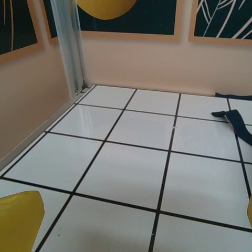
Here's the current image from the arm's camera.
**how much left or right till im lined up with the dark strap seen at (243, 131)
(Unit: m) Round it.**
For the dark strap seen at (243, 131): 0.16 meters right.

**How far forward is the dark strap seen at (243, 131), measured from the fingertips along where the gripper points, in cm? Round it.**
Around 22 centimeters to go.

